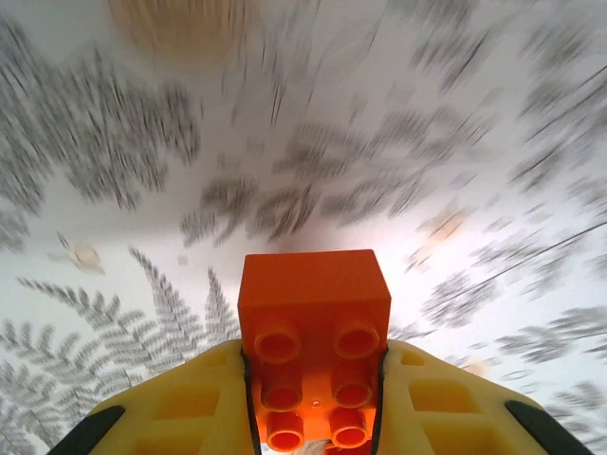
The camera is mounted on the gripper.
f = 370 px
Estimate depth: pixel (x=152, y=284). I need it in m.
Answer:
Approx. 0.14 meters.
Tell me how far it is between pixel (x=348, y=305) and the small orange plastic lego brick at (x=315, y=333). I need it in m.
Answer:
Approx. 0.01 meters.
Which of the two, the small orange plastic lego brick at (x=315, y=333) or pixel (x=146, y=149), is further from the camera?
Answer:
Pixel (x=146, y=149).
Farther one, pixel (x=320, y=350) or pixel (x=230, y=45)?
Answer:
Pixel (x=230, y=45).
So how far away from us is pixel (x=300, y=433) in this picture (m)?
Answer:
Approx. 0.09 meters.
Where along the depth axis is pixel (x=257, y=416), counting from the camera (m)?
Answer:
Approx. 0.09 meters.
camera to pixel (x=348, y=305) distance pls
I need it in m.
Answer:
Approx. 0.08 meters.
